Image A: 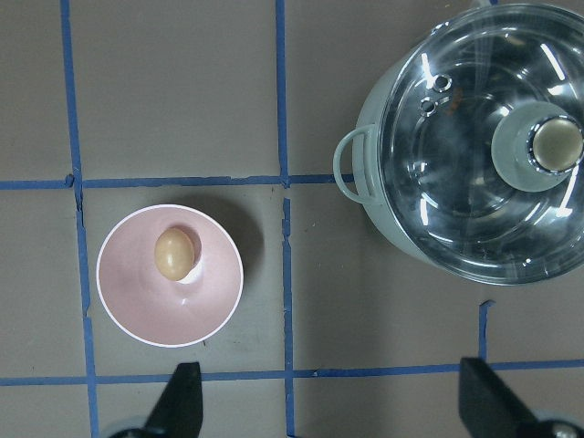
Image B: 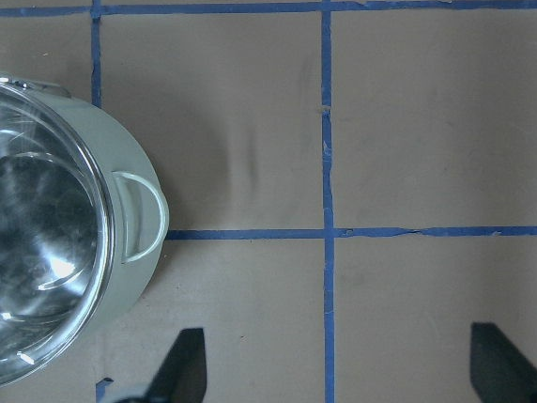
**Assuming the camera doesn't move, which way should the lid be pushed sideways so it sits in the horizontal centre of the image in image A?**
left

